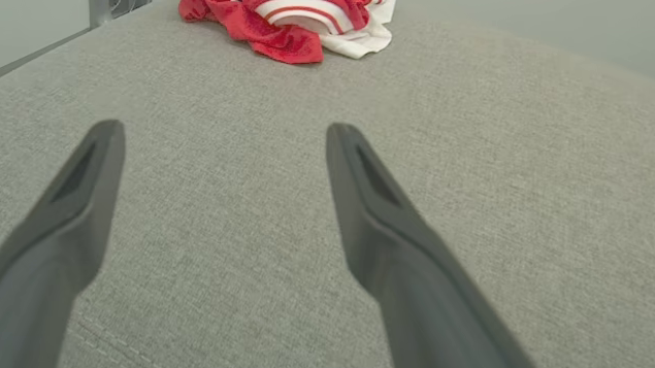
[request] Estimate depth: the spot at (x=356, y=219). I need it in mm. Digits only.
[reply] 90
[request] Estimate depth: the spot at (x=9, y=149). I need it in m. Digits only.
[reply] 0.262
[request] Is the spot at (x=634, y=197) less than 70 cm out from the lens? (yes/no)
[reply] Yes
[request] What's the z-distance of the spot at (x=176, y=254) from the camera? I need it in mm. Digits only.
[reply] 243
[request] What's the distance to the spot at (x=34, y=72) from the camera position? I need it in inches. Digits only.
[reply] 12.6
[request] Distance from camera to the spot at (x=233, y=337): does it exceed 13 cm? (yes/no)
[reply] Yes
